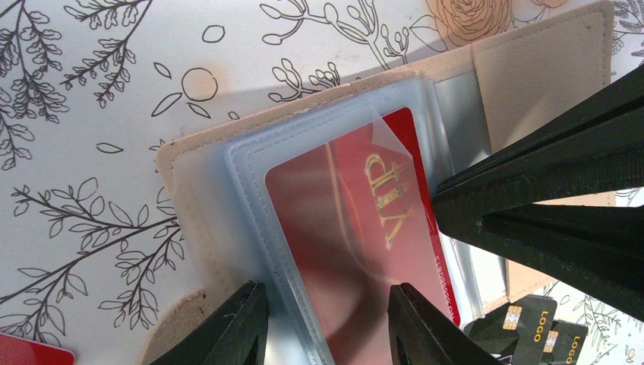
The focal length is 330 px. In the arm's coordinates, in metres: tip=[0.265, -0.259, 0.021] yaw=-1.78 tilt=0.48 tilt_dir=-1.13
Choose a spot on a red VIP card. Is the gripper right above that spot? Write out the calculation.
Red VIP card: pixel (342, 205)
Where the gripper would land: (326, 296)
Error right in the image ≈ 0.006 m
Error up in the image ≈ 0.027 m
Image right, in the arm's axes = (cos(yaw), sin(yaw)) = (cos(-1.78), sin(-1.78)) = (-0.208, -0.978)
Image up, in the arm's axes = (-sin(yaw), cos(yaw)) = (0.978, -0.208)
Move = error right × image right + error up × image up = 0.006 × (-0.208, -0.978) + 0.027 × (0.978, -0.208) = (0.025, -0.011) m
New position = tip + move = (0.265, -0.259) + (0.025, -0.011) = (0.290, -0.270) m
Length of the move = √(0.025² + (-0.011)²) = 0.027 m
Lined up (within 0.02 m)? 0.027 ≥ 0.02, so no
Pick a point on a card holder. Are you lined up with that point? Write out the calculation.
Card holder: pixel (531, 68)
Where the gripper would land: (326, 296)
Error right in the image ≈ 0.078 m
Error up in the image ≈ 0.069 m
Image right, in the arm's axes = (cos(yaw), sin(yaw)) = (cos(-1.78), sin(-1.78)) = (-0.208, -0.978)
Image up, in the arm's axes = (-sin(yaw), cos(yaw)) = (0.978, -0.208)
Move = error right × image right + error up × image up = 0.078 × (-0.208, -0.978) + 0.069 × (0.978, -0.208) = (0.051, -0.091) m
New position = tip + move = (0.265, -0.259) + (0.051, -0.091) = (0.316, -0.350) m
Length of the move = √(0.051² + (-0.091)²) = 0.104 m
Lined up (within 0.02 m)? 0.104 ≥ 0.02, so no
